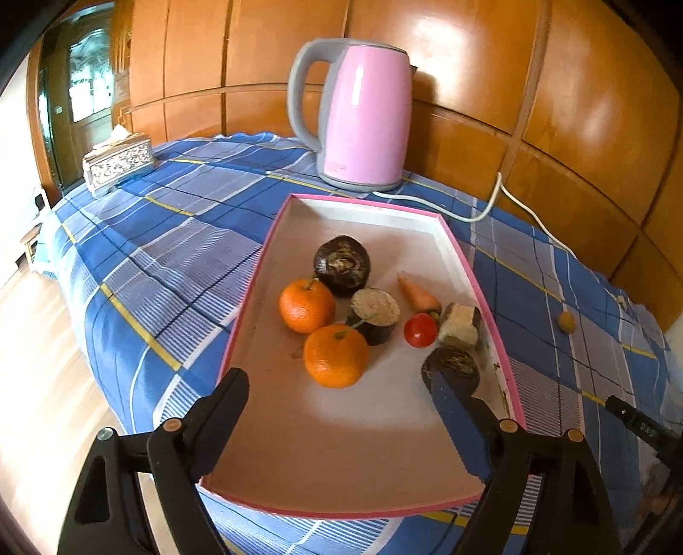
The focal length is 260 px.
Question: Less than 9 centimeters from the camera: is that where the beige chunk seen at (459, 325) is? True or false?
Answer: false

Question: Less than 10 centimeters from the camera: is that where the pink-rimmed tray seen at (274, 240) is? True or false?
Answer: false

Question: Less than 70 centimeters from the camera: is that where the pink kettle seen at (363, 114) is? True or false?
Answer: true

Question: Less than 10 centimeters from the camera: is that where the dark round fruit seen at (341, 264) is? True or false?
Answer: false

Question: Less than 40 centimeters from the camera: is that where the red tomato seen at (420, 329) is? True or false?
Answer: true

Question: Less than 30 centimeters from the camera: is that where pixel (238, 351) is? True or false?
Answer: true

